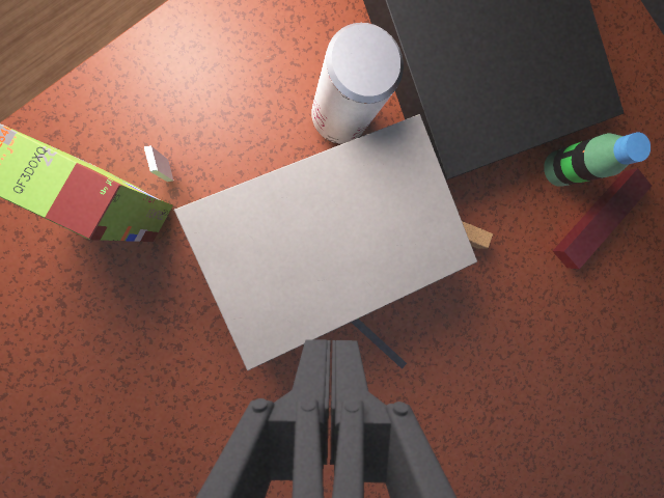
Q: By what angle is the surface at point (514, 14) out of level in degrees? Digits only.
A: 0
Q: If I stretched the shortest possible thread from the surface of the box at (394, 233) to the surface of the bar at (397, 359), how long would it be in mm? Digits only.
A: 16
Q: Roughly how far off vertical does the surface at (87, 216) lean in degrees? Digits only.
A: 90
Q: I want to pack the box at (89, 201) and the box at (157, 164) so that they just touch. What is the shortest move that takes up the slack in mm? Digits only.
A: 20
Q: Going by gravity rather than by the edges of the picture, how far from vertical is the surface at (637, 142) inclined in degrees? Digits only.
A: 90
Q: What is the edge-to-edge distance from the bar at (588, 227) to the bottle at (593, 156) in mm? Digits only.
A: 46
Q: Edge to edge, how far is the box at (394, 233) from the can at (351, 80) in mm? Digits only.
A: 13
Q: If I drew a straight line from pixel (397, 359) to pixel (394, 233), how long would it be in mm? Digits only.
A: 168
